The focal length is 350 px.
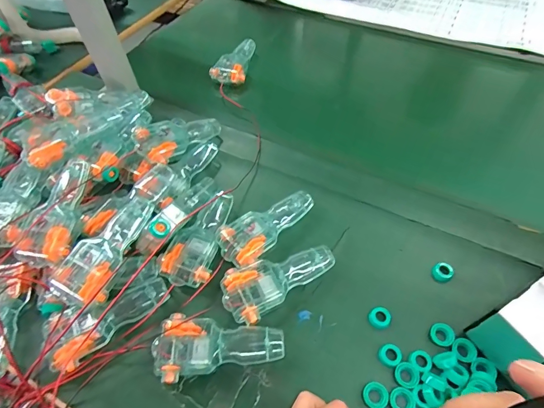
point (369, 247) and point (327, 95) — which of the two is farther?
point (327, 95)

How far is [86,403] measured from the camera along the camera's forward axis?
33.5cm

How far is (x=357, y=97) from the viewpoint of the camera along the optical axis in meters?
1.332

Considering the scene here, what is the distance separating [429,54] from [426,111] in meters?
0.203

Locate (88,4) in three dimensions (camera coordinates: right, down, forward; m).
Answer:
(-0.239, -0.259, 0.456)

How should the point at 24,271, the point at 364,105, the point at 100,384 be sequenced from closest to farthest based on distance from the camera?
the point at 100,384, the point at 24,271, the point at 364,105

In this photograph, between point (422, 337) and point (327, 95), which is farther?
point (327, 95)

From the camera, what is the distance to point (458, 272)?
398 millimetres

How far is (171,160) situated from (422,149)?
1.169 m

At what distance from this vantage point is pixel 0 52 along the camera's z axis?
2.074ft

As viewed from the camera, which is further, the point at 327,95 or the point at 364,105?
the point at 364,105

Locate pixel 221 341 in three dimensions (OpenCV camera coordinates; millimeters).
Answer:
(-49, 133, 340)

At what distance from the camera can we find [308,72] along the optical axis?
1.146 metres

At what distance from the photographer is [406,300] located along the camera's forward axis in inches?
15.24

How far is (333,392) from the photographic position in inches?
13.12

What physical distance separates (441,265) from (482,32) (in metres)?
0.555

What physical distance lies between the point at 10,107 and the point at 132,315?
428mm

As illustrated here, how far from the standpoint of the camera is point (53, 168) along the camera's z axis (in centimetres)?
43.3

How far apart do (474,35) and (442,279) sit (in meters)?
0.555

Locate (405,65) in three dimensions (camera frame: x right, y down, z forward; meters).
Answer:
(0.474, -0.492, 1.249)

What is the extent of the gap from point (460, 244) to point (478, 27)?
530mm

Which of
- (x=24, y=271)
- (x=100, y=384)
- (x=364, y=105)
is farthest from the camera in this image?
(x=364, y=105)

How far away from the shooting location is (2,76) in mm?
572
